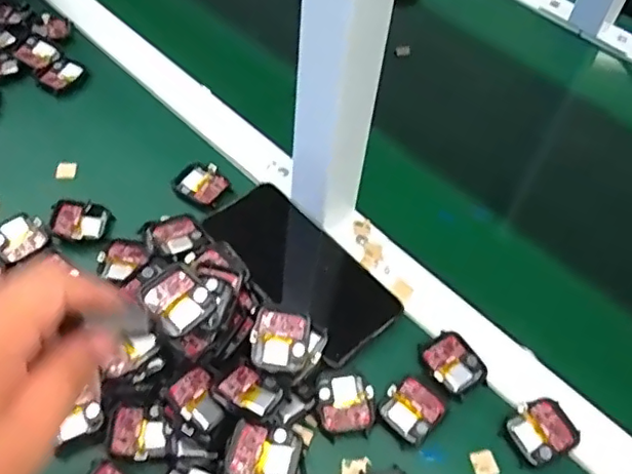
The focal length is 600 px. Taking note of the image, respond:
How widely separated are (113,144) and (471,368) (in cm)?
44.1

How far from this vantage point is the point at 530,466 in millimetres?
389

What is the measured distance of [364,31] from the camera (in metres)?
0.352

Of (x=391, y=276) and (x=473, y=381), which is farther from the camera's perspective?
(x=391, y=276)

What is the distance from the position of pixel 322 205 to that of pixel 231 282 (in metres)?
0.111

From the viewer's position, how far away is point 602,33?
69.8 cm

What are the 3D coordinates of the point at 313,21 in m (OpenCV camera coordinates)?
(-0.002, -0.131, 0.361)

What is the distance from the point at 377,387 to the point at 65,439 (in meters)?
0.204

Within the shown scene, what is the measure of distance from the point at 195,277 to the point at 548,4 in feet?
1.958

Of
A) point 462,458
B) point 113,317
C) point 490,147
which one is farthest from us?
point 490,147

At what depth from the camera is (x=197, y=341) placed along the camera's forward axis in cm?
38.6

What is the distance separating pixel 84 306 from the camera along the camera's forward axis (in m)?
0.275

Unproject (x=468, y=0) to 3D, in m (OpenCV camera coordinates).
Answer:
(0.192, -0.299, 0.753)

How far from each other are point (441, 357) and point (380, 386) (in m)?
0.052

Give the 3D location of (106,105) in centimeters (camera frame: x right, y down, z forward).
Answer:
(-21.7, -13.7, 61.9)

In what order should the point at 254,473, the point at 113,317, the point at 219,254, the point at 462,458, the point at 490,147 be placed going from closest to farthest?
1. the point at 113,317
2. the point at 254,473
3. the point at 462,458
4. the point at 219,254
5. the point at 490,147

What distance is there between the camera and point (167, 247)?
1.478 ft

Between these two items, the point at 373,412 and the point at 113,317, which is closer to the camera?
the point at 113,317

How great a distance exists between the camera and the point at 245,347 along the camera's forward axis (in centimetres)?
39.9

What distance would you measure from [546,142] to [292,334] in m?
0.600

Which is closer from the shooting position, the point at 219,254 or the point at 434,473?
the point at 434,473

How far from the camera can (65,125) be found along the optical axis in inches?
23.81

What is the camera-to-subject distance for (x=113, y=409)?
38.9cm
